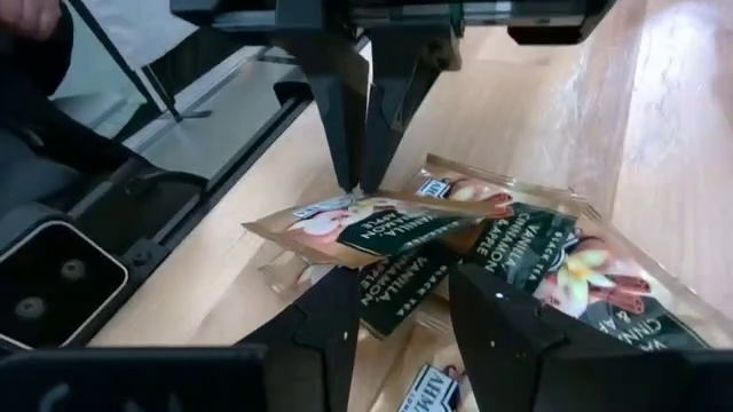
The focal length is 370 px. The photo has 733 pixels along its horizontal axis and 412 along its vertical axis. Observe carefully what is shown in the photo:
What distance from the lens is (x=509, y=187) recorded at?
0.556 ft

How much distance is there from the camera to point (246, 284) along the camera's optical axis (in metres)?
0.164

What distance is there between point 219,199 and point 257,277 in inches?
2.48

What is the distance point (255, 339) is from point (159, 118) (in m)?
2.173

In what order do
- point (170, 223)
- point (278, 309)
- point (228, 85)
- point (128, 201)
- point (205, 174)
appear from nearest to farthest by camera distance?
point (278, 309) → point (128, 201) → point (170, 223) → point (205, 174) → point (228, 85)

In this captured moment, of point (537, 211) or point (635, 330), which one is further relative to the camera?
point (537, 211)

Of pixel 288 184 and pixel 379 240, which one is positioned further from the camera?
pixel 288 184

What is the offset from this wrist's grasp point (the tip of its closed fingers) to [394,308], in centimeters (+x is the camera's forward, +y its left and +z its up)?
(2.2, 0.1, -1.7)

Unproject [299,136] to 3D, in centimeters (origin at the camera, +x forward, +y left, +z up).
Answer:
(22.9, 4.2, 4.4)

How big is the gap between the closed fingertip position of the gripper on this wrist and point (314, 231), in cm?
4.7

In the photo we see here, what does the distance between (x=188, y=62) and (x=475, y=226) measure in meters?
2.217

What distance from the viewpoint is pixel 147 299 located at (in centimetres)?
16.9

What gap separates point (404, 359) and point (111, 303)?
0.432 feet

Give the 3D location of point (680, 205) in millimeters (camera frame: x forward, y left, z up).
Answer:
(149, -127, 1)

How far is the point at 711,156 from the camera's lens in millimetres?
161

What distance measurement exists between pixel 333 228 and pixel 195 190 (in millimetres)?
113

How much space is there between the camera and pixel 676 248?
0.450 feet

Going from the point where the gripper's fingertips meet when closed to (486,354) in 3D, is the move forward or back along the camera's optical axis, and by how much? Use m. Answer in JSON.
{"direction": "back", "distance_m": 0.030}

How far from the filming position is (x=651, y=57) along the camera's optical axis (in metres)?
0.214

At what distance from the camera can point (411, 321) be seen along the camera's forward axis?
135 millimetres

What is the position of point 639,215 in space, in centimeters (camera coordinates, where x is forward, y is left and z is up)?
(14.9, -11.0, -0.3)

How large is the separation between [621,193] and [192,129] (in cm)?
197.6

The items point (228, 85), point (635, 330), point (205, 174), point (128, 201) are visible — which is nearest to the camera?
point (635, 330)

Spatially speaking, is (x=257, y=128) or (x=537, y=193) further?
(x=257, y=128)

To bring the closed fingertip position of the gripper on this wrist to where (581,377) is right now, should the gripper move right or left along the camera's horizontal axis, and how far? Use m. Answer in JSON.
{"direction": "right", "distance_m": 0.019}

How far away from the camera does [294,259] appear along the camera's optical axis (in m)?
0.167

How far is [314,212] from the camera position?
0.155 meters
